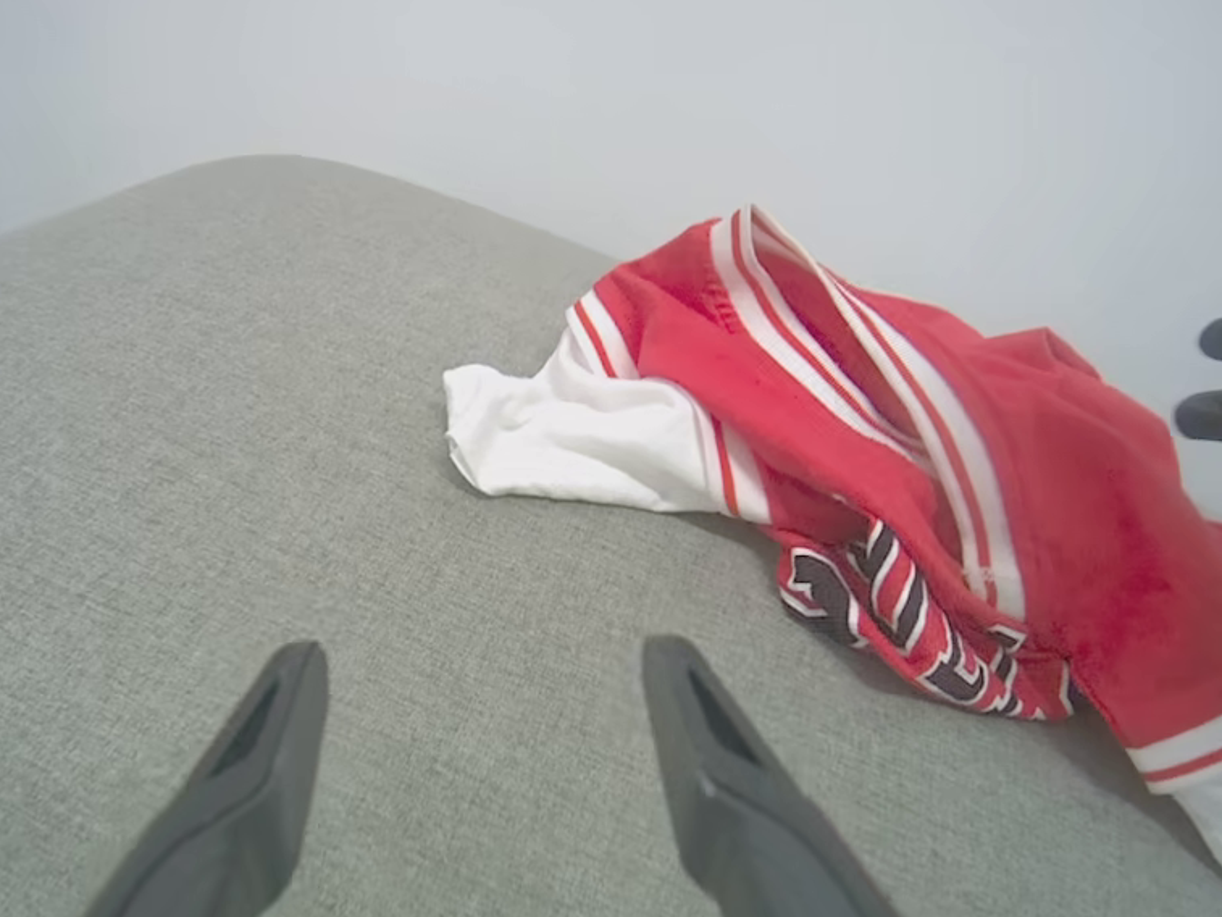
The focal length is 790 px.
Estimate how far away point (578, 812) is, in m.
0.216
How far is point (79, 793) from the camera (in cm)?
20.1
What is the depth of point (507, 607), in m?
0.254
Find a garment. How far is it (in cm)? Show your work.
Location: (775, 396)
Edges: (961, 704), (1132, 402)
Size in the image = √((1132 − 961)² + (704 − 402)²) = 347 px
True size ≈ 10.7 cm
Depth = focal length × true size / size in the image = 790 × 10.7 / 347 = 24.4 cm
